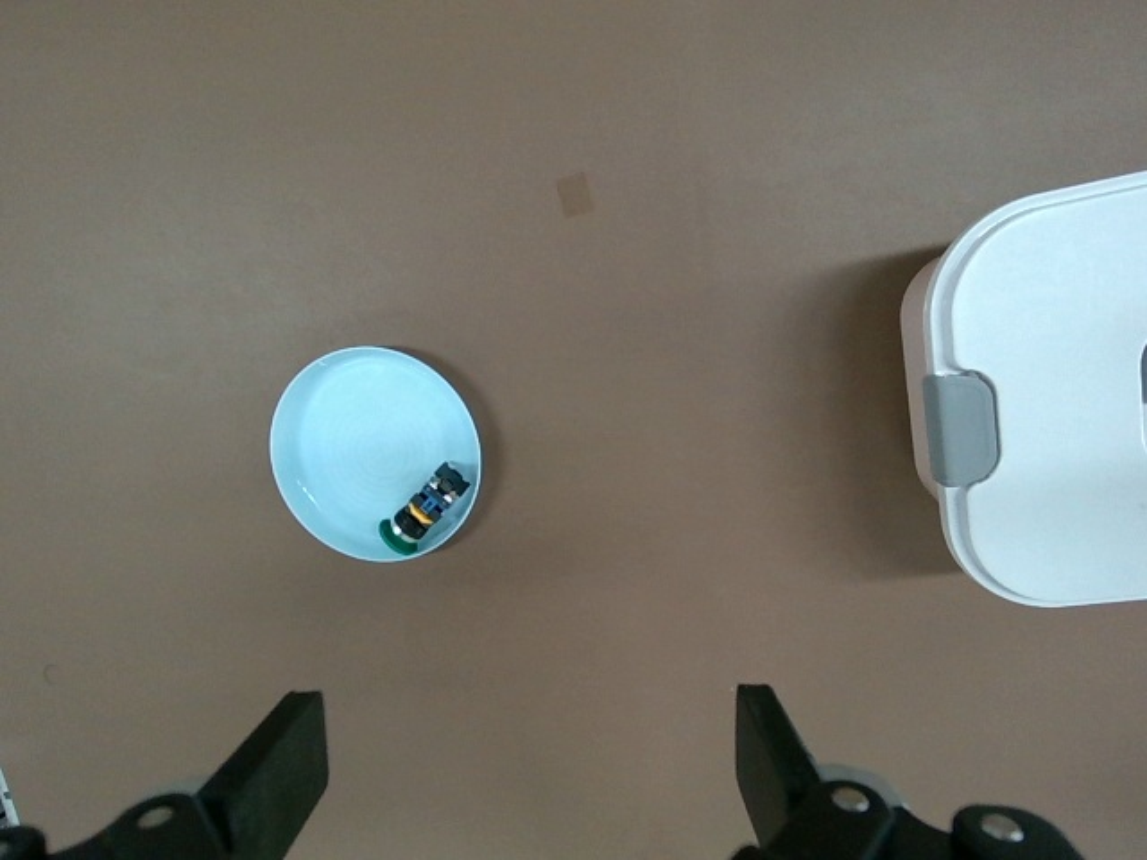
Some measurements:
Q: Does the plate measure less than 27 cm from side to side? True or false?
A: True
